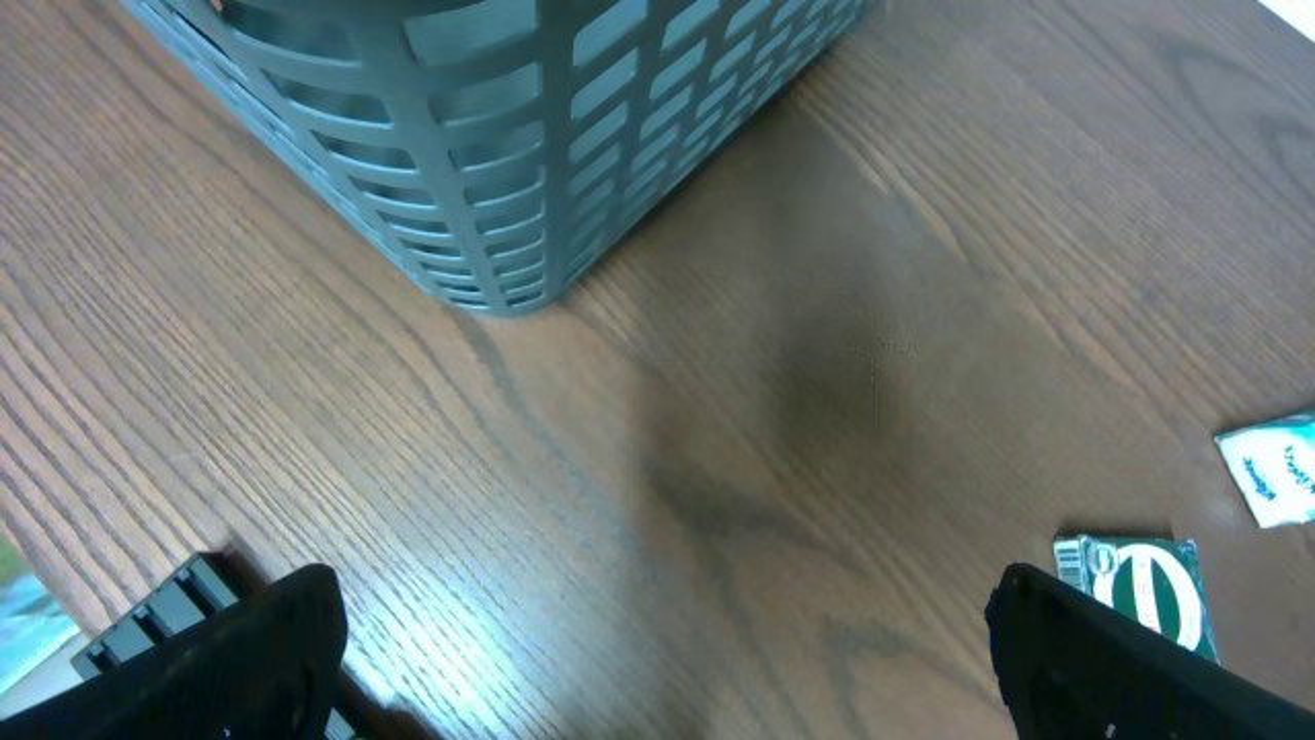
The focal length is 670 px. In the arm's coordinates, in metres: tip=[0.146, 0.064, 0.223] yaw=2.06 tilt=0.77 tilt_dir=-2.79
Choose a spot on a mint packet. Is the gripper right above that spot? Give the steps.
Mint packet: at (1266, 451)
Where the gripper would land: (593, 589)
Offset right in the image ~ 0.359 m
Offset up in the image ~ 0.074 m
Image right, in the arm's axes = (cos(yaw), sin(yaw)) = (cos(2.06), sin(2.06)) = (-0.470, 0.883)
Image up, in the arm's axes = (-sin(yaw), cos(yaw)) = (-0.883, -0.470)
Move = offset right * image right + offset up * image up = 0.359 * (-0.470, 0.883) + 0.074 * (-0.883, -0.470) = (-0.234, 0.282) m
Target = tip + move = (0.146, 0.064) + (-0.234, 0.282) = (-0.088, 0.346) m
Length of the move = sqrt((-0.234)**2 + 0.282**2) = 0.366 m
Lined up (within 0.02 m)? 0.366 >= 0.02, so no
